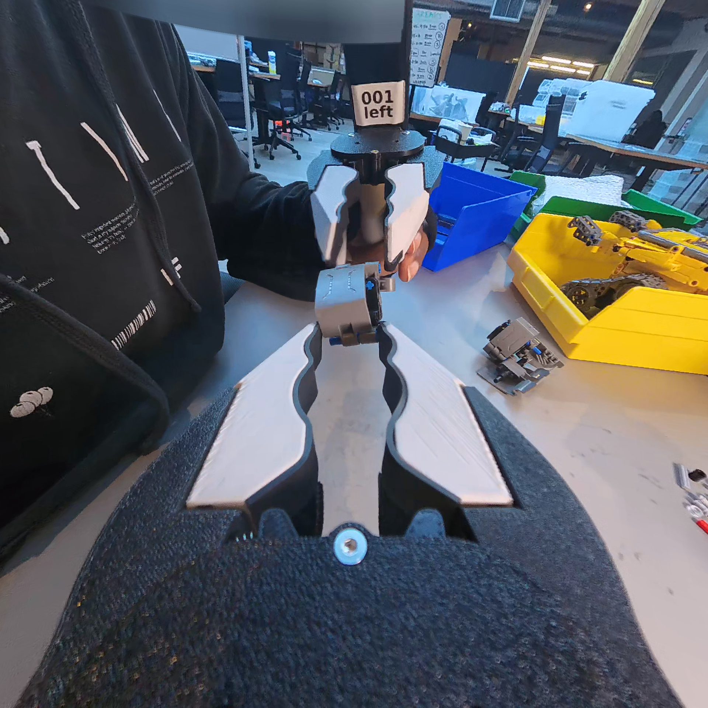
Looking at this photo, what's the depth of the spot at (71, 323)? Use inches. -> approximately 6.0 in
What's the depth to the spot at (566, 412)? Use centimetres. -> approximately 28.6 cm
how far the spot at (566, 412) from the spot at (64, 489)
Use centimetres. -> approximately 38.9 cm
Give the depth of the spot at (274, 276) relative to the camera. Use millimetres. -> approximately 373 mm
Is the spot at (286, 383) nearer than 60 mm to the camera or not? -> nope
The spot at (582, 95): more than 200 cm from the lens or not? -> yep
